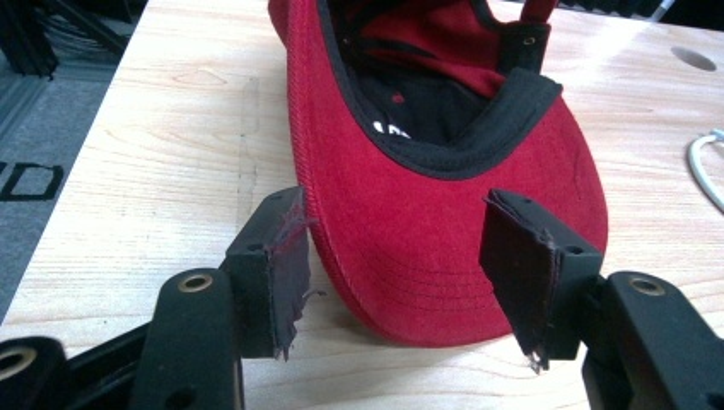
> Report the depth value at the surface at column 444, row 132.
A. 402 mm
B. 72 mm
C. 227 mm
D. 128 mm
C.
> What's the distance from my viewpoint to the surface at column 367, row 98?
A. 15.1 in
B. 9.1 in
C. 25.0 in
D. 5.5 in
B.
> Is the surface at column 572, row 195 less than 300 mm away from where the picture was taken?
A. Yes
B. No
A.
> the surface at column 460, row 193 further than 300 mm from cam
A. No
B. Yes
A.
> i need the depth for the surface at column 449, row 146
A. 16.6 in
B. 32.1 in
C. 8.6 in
C.
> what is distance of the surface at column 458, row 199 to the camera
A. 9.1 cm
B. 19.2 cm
B.
